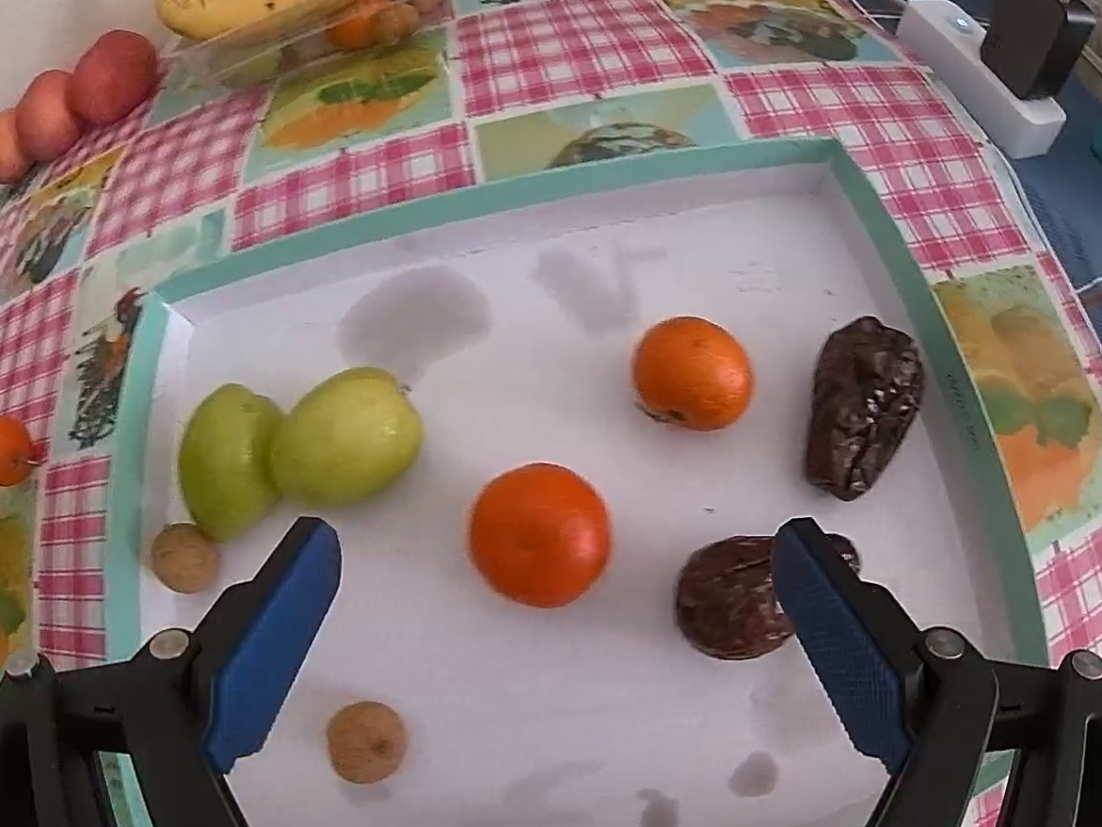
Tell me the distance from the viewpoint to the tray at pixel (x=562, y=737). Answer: Approximately 14.4cm.
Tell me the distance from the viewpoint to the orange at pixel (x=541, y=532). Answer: Approximately 14.0cm.
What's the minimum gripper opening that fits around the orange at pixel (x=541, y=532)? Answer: Probably around 3.6cm.
